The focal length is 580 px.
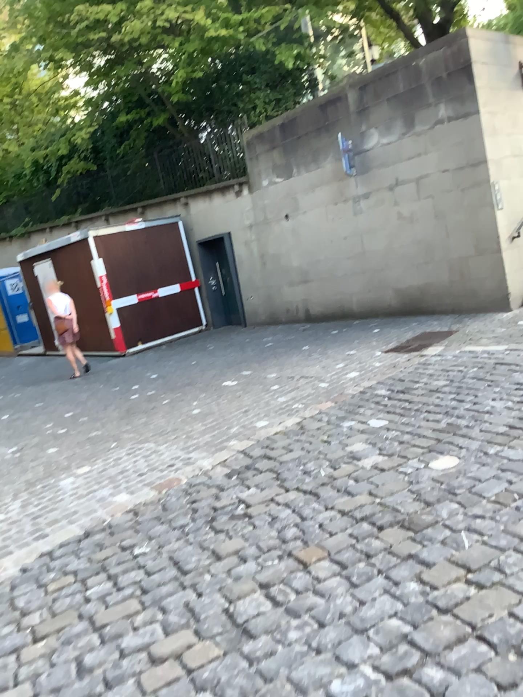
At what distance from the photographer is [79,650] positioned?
226cm

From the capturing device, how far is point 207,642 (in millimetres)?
2150

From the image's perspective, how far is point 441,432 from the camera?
12.4 feet

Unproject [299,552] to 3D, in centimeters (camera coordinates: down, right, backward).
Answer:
(97, 18, -266)

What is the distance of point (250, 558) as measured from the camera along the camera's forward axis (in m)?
2.71

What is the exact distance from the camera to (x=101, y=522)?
353cm

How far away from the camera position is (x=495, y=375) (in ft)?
15.5

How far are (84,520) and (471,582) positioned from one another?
2401 millimetres

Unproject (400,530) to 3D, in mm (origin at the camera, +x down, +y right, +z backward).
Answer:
(862, 636, -2635)

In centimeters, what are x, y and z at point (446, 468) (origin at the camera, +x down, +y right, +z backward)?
(70, 103, -320)

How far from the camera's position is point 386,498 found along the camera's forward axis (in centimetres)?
301

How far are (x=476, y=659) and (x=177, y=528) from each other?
184 centimetres

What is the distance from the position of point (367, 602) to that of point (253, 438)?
246 cm

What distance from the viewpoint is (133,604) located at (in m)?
2.51

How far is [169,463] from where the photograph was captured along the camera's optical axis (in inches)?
173

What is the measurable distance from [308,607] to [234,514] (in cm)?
107
